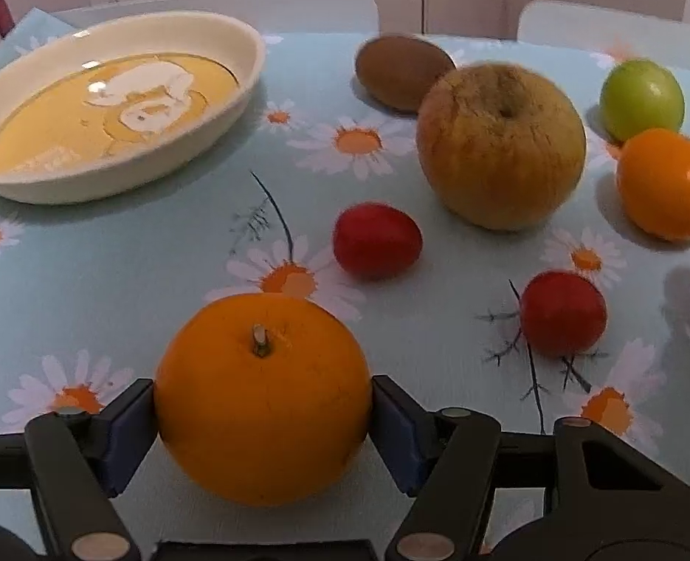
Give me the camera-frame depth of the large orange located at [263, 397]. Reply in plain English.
The camera is 12.3 cm from the large orange located at [263, 397].
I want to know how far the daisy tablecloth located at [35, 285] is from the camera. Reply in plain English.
The daisy tablecloth located at [35, 285] sits about 22.2 cm away.
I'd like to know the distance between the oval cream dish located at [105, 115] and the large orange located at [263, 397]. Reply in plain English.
My estimate is 25.7 cm.
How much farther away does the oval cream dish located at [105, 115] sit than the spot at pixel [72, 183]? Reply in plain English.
About 8.0 cm further away.
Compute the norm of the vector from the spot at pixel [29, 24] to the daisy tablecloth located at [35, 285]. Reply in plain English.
approx 25.2 cm
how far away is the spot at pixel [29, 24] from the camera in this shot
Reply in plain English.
About 34.0 cm.
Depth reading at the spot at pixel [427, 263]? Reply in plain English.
Roughly 22.7 cm from the viewpoint.
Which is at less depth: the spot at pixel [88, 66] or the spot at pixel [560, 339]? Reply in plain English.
The spot at pixel [560, 339], it seems.
